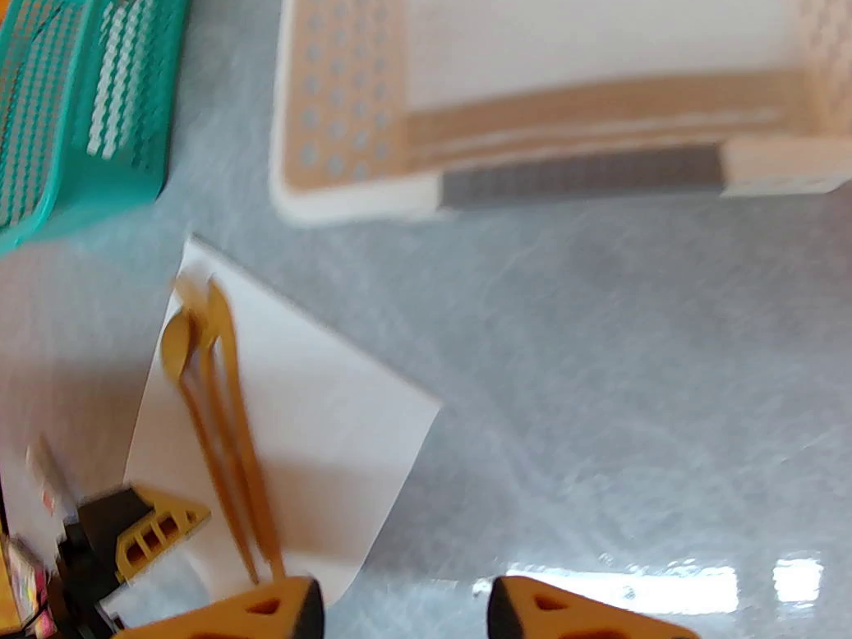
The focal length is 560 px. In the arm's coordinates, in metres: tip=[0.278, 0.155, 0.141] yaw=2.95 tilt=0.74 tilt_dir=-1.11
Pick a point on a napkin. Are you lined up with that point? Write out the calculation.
Napkin: at (328, 416)
Going straight down, the gripper lands at: (565, 454)
Offset right in the image ≈ -0.119 m
Offset up in the image ≈ 0.011 m
Image right, in the arm's axes = (cos(yaw), sin(yaw)) = (cos(2.95), sin(2.95)) = (-0.982, 0.190)
Image up, in the arm's axes = (-sin(yaw), cos(yaw)) = (-0.190, -0.982)
Move = offset right × image right + offset up × image up = -0.119 × (-0.982, 0.190) + 0.011 × (-0.190, -0.982) = (0.115, -0.033) m
Goal = tip + move = (0.278, 0.155) + (0.115, -0.033) = (0.393, 0.122) m
Distance to move = √(0.115² + (-0.033)²) = 0.120 m
Lined up (within 0.02 m)? 0.120 ≥ 0.02, so no
